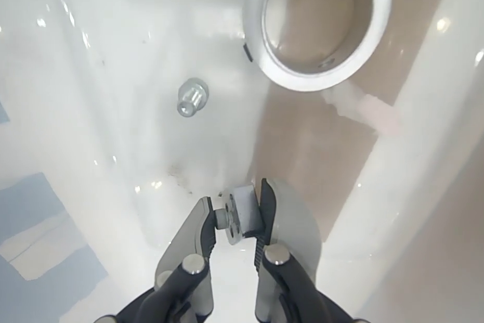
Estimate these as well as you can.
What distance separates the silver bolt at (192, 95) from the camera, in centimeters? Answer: About 11.3 centimeters
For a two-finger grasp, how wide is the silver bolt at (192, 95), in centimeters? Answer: About 1.4 centimeters
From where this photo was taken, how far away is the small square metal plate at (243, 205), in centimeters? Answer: About 11.8 centimeters
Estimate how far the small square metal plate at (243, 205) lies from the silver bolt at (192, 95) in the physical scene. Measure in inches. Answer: About 2.2 inches
